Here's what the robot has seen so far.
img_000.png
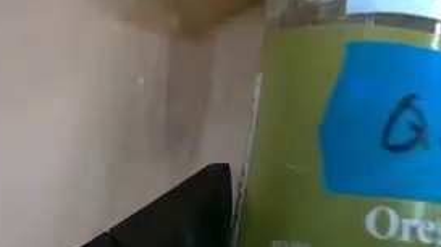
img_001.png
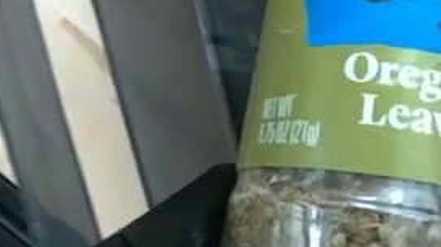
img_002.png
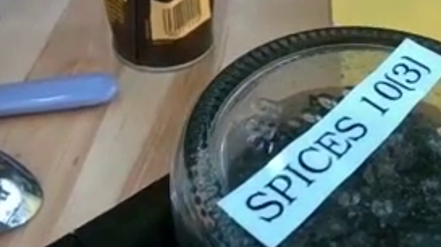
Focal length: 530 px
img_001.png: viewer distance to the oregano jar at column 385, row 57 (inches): 3.0
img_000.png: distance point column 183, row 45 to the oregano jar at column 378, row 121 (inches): 2.6
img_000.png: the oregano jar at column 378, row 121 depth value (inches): 3.0
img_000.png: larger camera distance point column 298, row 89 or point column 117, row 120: point column 117, row 120
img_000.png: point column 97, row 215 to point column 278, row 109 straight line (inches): 2.4
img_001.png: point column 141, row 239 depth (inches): 3.0
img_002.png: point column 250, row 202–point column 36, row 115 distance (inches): 7.3
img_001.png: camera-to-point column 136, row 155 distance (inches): 6.7
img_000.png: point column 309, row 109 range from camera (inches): 3.2
